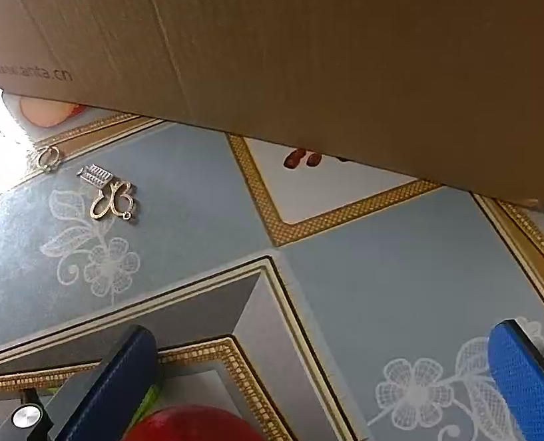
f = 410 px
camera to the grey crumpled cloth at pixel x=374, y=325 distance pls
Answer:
grey crumpled cloth not visible
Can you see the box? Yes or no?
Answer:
yes
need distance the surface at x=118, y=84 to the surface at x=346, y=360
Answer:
12 centimeters
